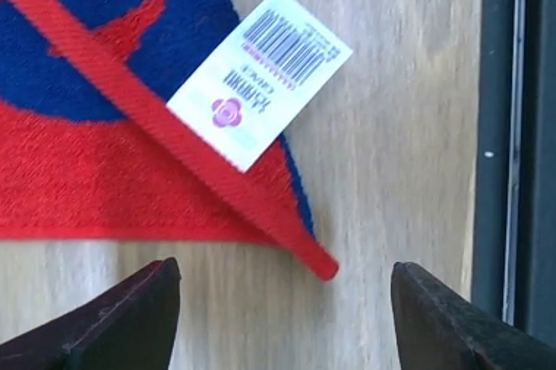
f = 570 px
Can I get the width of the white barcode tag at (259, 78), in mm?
30 mm wide.
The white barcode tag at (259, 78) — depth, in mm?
The white barcode tag at (259, 78) sits about 167 mm away.
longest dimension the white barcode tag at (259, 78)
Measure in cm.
I'd put the white barcode tag at (259, 78) at 5.0 cm.
